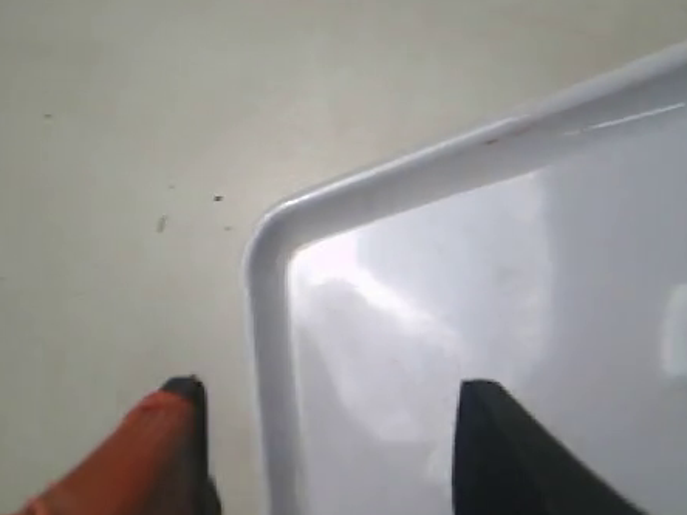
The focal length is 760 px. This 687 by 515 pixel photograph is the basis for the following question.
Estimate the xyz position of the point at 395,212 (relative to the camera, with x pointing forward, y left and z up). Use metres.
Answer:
(0.282, -0.019, 0.017)

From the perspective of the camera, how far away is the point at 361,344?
284mm

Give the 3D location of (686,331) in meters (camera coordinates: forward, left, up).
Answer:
(0.212, -0.094, -0.020)

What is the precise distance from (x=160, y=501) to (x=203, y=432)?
2.3 cm

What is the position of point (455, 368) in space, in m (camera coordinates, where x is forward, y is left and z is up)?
(0.257, -0.038, -0.037)

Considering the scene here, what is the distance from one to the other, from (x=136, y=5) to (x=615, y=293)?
313 millimetres

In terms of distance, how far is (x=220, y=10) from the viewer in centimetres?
37.1

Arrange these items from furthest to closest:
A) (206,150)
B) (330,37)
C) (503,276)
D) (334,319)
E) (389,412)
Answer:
(206,150) > (330,37) > (334,319) > (389,412) > (503,276)

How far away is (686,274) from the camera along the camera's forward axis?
21.6 cm

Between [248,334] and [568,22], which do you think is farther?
[248,334]

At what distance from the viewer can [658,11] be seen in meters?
0.23

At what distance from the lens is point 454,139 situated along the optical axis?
0.26m

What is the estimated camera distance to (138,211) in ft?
1.28

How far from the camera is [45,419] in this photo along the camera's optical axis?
42.1 cm

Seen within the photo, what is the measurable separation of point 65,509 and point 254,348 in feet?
0.76

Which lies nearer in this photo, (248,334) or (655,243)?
(655,243)

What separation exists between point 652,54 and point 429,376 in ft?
0.41

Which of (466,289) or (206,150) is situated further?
(206,150)

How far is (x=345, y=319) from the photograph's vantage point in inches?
11.45

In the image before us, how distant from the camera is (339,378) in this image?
0.949 ft

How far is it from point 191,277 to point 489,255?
0.519ft

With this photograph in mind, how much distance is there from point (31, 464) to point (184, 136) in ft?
0.67

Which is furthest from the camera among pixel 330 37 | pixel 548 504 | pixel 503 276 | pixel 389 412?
pixel 330 37
